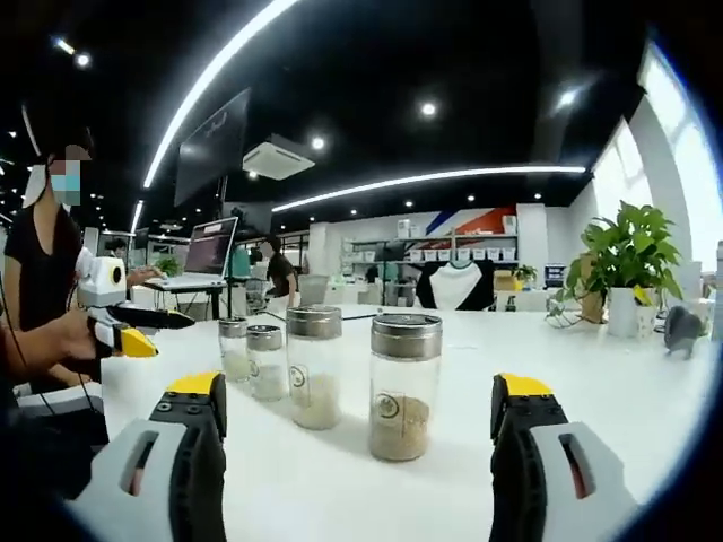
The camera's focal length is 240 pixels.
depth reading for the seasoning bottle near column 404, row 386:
0.15 m
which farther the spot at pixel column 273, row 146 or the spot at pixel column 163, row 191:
the spot at pixel column 163, row 191
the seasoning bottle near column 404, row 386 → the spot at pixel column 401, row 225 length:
5.58 m
